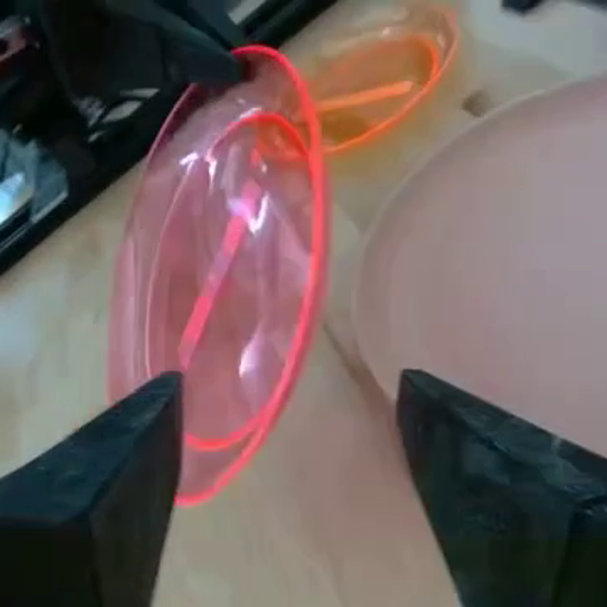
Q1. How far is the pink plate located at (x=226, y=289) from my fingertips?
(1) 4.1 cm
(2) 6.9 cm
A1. (2) 6.9 cm

